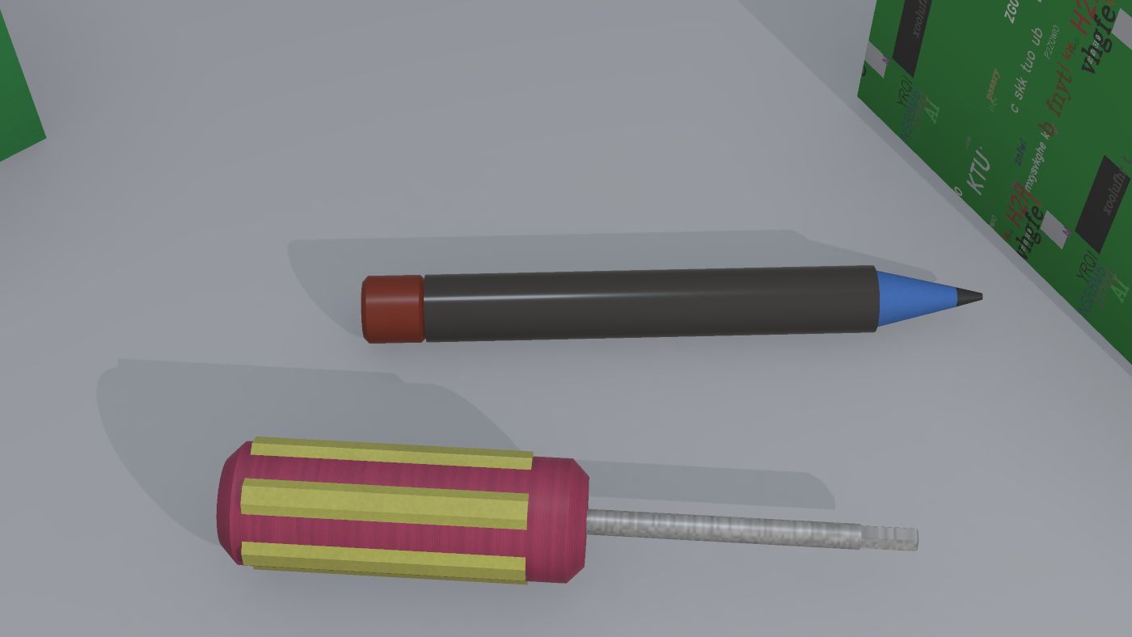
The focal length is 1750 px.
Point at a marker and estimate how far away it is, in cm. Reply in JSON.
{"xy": [645, 303], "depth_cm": 33.7}
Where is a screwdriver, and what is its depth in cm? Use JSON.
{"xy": [455, 514], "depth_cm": 29.8}
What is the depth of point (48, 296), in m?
0.352
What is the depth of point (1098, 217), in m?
0.330
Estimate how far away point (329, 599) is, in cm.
31.4
